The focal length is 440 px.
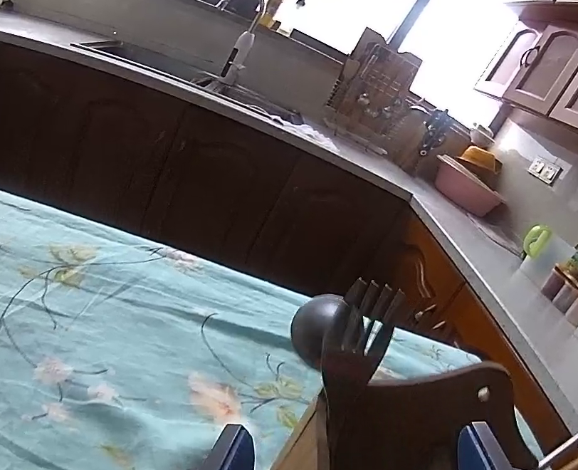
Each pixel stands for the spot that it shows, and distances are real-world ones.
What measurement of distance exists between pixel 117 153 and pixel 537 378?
1265mm

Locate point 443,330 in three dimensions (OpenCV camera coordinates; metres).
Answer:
(0.380, 0.232, 1.021)

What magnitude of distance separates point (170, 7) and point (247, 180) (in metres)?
0.896

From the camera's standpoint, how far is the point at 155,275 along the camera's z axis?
472mm

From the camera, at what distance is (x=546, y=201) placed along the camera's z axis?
1572mm

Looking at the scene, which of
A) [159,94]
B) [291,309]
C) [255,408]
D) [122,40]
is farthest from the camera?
[122,40]

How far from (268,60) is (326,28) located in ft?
1.067

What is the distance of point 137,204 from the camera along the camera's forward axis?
135.8 centimetres

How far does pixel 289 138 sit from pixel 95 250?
91.6cm

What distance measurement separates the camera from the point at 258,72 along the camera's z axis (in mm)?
1738

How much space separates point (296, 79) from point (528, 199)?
3.606ft

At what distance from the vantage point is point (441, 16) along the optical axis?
1.832 meters

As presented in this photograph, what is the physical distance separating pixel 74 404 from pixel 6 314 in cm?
11.2

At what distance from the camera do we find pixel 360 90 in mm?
1715

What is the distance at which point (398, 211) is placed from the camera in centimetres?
143.0

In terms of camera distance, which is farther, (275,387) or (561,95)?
(561,95)

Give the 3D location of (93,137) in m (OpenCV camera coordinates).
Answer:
(-0.608, -0.320, 1.252)

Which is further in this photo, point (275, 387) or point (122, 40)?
point (122, 40)

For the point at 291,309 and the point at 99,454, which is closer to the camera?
the point at 99,454

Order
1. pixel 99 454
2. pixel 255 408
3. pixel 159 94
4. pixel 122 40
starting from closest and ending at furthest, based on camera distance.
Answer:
pixel 99 454 < pixel 255 408 < pixel 159 94 < pixel 122 40

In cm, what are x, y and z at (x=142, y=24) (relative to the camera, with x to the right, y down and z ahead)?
(-61.9, -88.3, 159.8)

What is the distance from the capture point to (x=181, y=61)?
164.6 centimetres

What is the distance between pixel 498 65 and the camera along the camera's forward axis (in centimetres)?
180.6
